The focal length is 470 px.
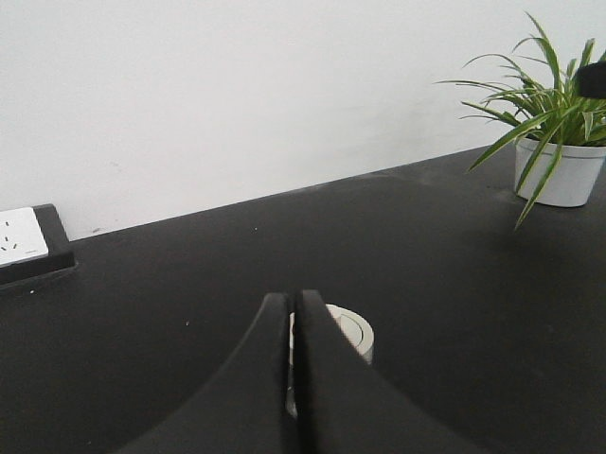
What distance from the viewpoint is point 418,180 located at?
3.681 feet

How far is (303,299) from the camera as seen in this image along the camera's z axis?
116mm

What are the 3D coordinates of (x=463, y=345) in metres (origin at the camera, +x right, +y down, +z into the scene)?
(0.195, 0.155, 0.535)

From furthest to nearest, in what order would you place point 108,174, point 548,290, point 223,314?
point 108,174 > point 548,290 > point 223,314

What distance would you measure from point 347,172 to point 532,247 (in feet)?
1.508

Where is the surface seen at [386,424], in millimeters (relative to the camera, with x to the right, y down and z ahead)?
(13, 29, 64)

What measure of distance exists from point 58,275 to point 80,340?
16.8 centimetres

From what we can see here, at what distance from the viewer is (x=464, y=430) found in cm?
42.4

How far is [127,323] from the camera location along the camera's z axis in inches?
21.99

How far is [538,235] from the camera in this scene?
0.829 meters

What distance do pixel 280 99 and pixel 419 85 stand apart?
0.436 metres

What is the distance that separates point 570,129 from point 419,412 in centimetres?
95.9

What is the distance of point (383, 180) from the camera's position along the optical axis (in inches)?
43.84

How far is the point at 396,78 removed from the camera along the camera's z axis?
1.111 metres

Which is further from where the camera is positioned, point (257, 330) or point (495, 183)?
point (495, 183)

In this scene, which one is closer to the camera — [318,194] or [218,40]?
[218,40]

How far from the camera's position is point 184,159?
33.04 inches

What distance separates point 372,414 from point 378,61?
1065mm

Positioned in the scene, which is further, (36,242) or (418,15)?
(418,15)

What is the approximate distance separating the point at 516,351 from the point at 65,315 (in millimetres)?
528

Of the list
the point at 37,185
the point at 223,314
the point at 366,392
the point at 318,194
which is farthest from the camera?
the point at 318,194

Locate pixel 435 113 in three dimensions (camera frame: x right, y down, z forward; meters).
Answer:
(0.383, -0.258, 1.252)

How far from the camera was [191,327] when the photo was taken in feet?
1.810
